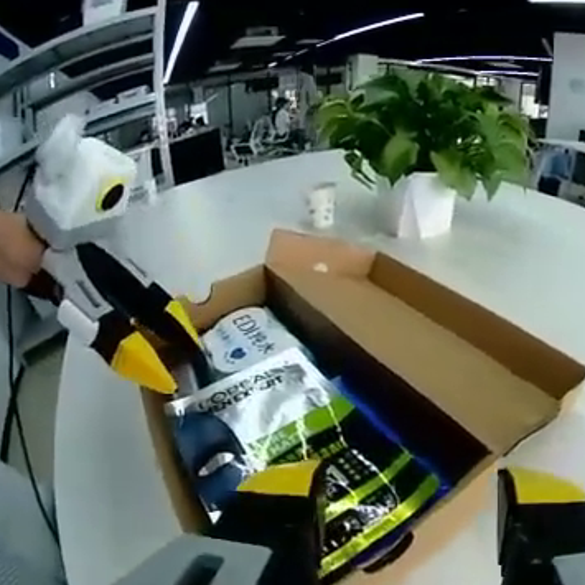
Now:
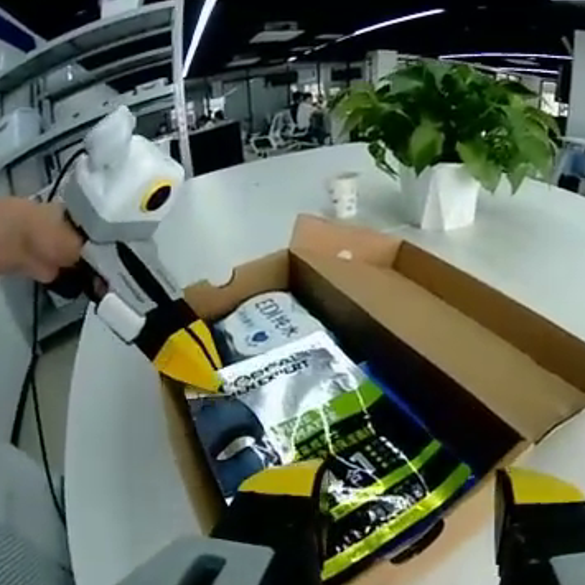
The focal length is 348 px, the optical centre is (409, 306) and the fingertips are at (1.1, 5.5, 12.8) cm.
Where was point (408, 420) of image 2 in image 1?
[379, 433]
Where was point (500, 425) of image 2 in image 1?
[468, 439]
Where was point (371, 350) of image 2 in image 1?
[344, 365]
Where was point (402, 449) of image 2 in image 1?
[374, 461]
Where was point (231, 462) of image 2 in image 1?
[212, 477]
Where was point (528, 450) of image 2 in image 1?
[494, 463]
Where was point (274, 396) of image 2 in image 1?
[250, 412]
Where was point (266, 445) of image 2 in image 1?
[244, 461]
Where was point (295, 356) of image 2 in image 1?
[269, 373]
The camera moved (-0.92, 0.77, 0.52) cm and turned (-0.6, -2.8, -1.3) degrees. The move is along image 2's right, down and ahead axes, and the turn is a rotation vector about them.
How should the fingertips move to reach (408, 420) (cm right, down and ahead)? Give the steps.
Same point in image 1: (379, 433)
Lens distortion: too large to triangulate
Depth by eye ≈ 20.1 cm
Right of the camera ≈ -0.1 cm
Down from the camera ≈ 6.8 cm
Offset = (right, down, depth) − fingertips = (-0.1, 6.8, 20.1) − (1.1, 5.5, 12.8) = (-1.2, 1.3, 7.3) cm
Is that point where the fingertips would close? no
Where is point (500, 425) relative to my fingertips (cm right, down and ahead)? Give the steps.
Same point in image 1: (468, 439)
Lens distortion: too large to triangulate
Depth by eye ≈ 17.2 cm
Right of the camera ≈ 4.8 cm
Down from the camera ≈ 6.3 cm
Offset = (right, down, depth) − fingertips = (4.8, 6.3, 17.2) − (1.1, 5.5, 12.8) = (3.7, 0.8, 4.4) cm
Is that point where the fingertips would close? no
